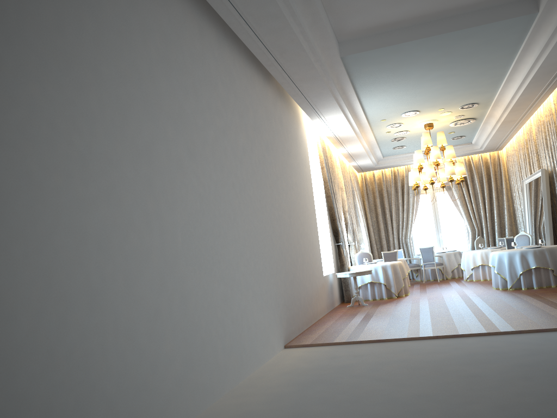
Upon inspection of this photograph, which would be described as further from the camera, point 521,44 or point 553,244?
point 553,244

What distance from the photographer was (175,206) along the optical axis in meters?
4.32

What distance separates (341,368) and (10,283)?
375 centimetres

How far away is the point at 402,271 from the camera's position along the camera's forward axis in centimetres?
1190

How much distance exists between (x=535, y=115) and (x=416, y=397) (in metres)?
10.5

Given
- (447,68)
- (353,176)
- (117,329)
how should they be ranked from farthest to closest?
(353,176) > (447,68) > (117,329)

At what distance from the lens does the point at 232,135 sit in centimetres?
602

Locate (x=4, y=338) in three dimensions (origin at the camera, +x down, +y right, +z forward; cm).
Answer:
(64, -137, 241)

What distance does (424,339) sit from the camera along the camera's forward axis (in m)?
6.33

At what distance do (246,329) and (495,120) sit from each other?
9.99 metres

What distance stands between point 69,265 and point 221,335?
7.44 ft

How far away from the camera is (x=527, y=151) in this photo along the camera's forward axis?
1345cm

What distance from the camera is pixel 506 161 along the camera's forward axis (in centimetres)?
1661

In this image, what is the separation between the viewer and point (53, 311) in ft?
9.01

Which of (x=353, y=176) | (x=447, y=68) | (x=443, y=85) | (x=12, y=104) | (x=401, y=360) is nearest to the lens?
(x=12, y=104)

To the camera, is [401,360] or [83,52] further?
[401,360]

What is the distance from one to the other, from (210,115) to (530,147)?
1085 centimetres

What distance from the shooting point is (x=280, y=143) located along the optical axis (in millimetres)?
8261

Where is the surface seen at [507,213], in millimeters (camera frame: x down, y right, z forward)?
(138, 7745, 16334)

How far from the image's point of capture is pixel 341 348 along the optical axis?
638 centimetres

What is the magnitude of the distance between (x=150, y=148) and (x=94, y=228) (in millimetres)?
1064

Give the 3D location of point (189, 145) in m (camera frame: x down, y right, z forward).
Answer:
(-0.63, -0.88, 4.78)
